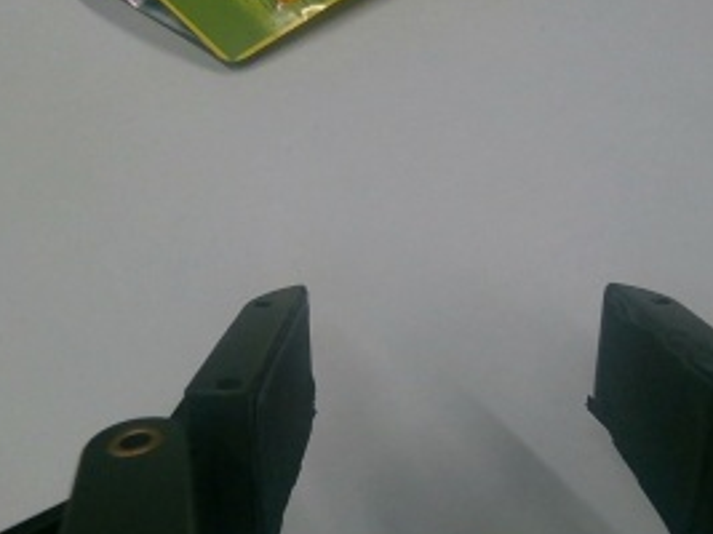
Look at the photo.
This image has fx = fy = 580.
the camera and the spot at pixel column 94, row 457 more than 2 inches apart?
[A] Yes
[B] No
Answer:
A
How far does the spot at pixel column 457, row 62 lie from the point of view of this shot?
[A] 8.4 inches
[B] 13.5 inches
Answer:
A
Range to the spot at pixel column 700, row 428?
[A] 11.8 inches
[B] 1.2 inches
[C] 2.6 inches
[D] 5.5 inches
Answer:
C
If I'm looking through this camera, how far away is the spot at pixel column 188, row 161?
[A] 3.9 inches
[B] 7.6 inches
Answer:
B
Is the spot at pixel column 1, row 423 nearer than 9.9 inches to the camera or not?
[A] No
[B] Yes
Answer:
B
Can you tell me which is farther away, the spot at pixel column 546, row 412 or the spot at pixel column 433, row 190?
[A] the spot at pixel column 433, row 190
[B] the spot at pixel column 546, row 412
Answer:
A
